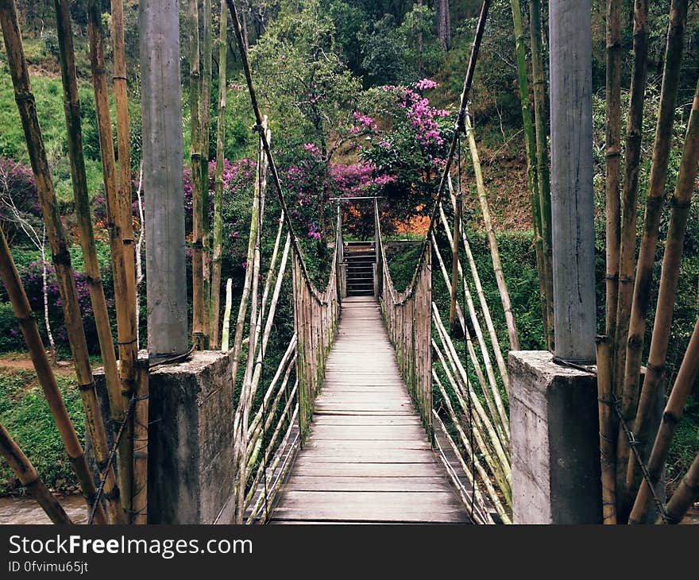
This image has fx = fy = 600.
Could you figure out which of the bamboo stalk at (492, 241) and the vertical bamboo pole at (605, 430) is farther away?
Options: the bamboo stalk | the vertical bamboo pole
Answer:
the bamboo stalk
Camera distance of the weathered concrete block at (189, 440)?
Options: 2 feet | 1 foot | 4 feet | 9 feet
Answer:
9 feet
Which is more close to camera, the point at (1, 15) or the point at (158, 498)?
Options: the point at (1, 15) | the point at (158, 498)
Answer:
the point at (1, 15)
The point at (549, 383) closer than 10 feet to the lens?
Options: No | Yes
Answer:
Yes
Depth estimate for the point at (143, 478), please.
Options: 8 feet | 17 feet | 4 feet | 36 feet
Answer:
8 feet
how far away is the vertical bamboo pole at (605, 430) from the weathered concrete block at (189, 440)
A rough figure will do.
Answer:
6 feet
